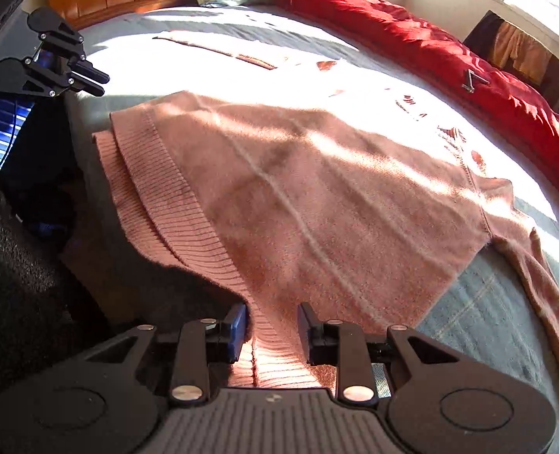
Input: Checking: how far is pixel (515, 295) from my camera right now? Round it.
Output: It's about 28 cm away.
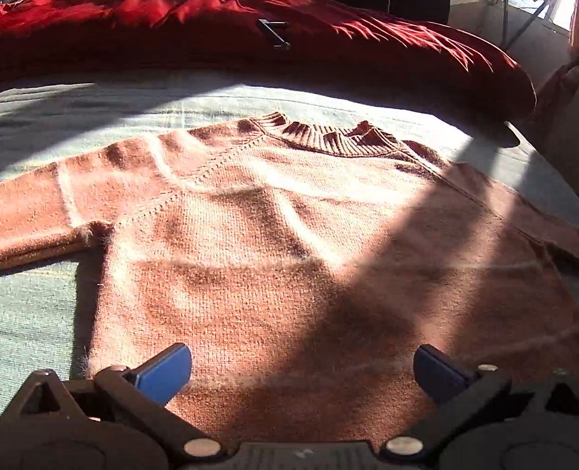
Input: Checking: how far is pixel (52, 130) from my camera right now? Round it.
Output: It's about 36 cm away.
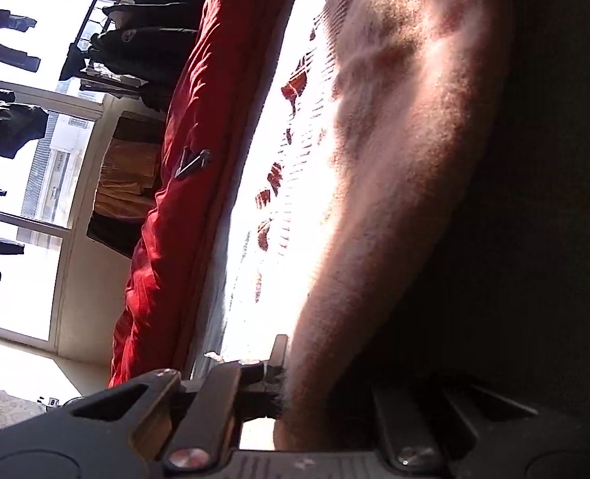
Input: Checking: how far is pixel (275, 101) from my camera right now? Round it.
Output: It's about 53 cm away.
